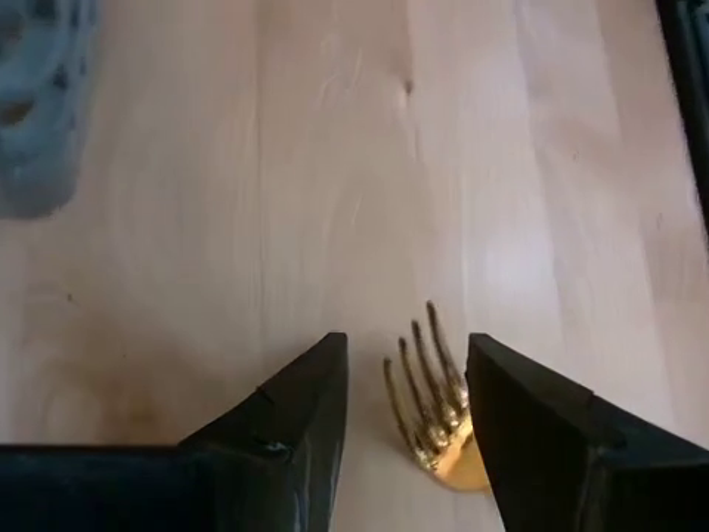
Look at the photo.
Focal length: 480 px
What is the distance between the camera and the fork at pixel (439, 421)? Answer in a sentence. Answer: The distance from the camera to the fork at pixel (439, 421) is 0.113m.
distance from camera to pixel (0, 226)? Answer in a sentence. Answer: In camera coordinates, pixel (0, 226) has a depth of 0.083m.
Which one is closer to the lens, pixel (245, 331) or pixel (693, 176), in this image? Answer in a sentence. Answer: Checking pixel (245, 331) against pixel (693, 176), the one with less depth is pixel (245, 331).
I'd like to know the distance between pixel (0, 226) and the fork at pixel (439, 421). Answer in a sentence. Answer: Taking depth into account, pixel (0, 226) and the fork at pixel (439, 421) are 0.099m apart.
